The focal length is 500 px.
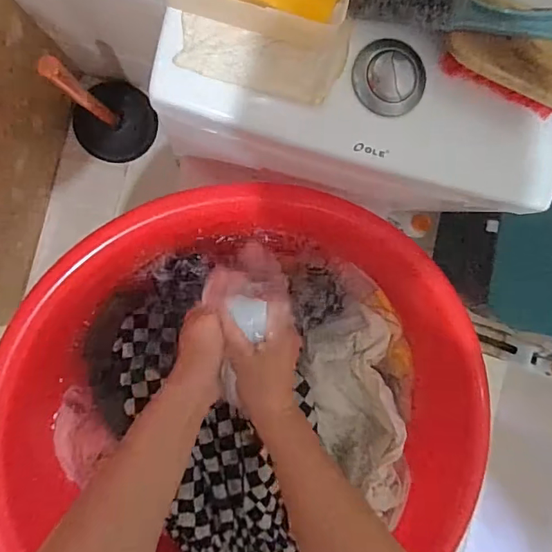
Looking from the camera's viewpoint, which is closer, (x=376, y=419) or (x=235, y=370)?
(x=235, y=370)

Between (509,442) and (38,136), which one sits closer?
(38,136)

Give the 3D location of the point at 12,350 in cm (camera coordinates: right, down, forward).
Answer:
(-25.2, 6.8, 50.8)

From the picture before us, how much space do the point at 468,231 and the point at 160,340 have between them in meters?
0.472

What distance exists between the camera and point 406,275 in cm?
58.2

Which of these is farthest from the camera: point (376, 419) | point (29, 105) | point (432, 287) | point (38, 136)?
point (38, 136)

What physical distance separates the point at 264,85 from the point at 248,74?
1.4 centimetres

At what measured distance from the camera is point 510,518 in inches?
46.77

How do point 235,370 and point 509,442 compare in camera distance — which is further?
point 509,442

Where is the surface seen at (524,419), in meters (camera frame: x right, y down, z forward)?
(0.572, 0.323, 1.169)

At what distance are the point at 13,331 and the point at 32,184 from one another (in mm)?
491

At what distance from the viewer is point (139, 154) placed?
3.378 ft

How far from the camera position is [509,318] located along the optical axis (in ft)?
2.234

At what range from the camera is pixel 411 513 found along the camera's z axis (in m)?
0.633

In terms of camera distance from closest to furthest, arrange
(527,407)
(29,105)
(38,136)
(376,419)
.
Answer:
(376,419)
(29,105)
(38,136)
(527,407)

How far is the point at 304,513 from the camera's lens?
457 mm

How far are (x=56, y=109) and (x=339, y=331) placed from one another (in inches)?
25.87

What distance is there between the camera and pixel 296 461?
1.536ft

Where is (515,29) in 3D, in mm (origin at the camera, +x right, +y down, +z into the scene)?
(170, -175, 324)

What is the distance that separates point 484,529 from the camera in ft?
4.169

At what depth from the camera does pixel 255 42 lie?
1.124 ft

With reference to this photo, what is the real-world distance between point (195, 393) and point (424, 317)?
0.288m

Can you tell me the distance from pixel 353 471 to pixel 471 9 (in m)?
0.540
